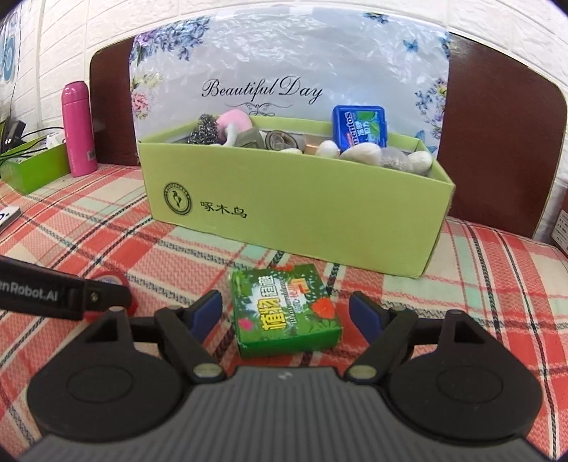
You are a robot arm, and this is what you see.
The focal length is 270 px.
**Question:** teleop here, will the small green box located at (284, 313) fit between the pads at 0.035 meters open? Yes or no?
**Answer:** No

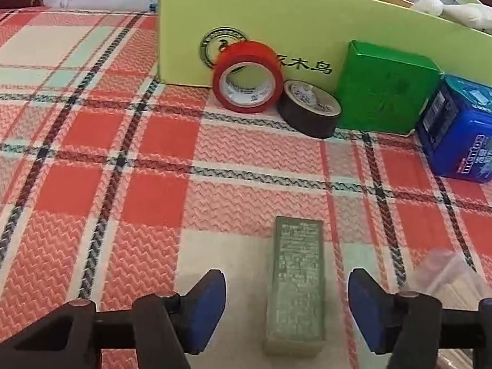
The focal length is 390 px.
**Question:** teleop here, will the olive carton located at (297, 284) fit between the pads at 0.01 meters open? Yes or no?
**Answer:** No

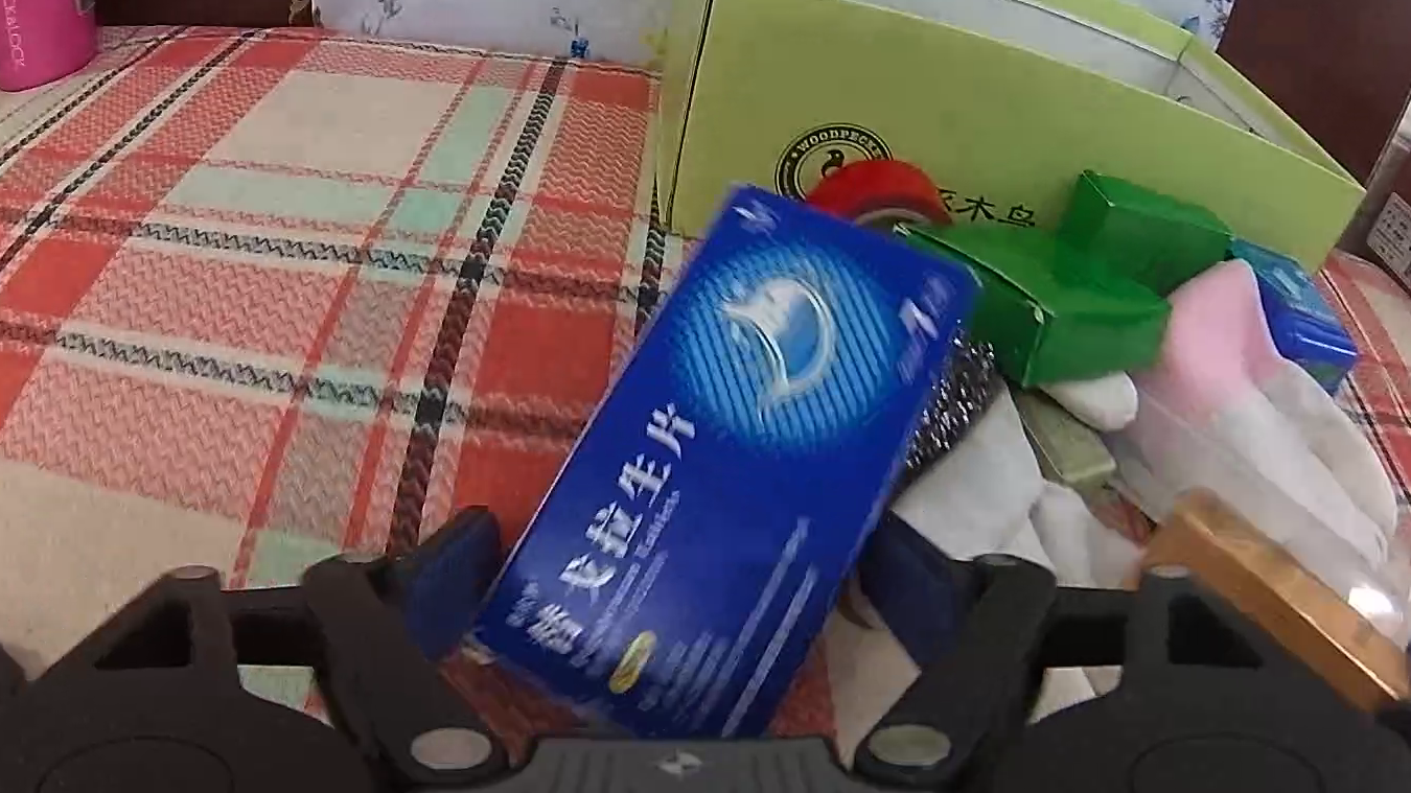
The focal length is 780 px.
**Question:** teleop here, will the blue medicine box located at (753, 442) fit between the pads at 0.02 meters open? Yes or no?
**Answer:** No

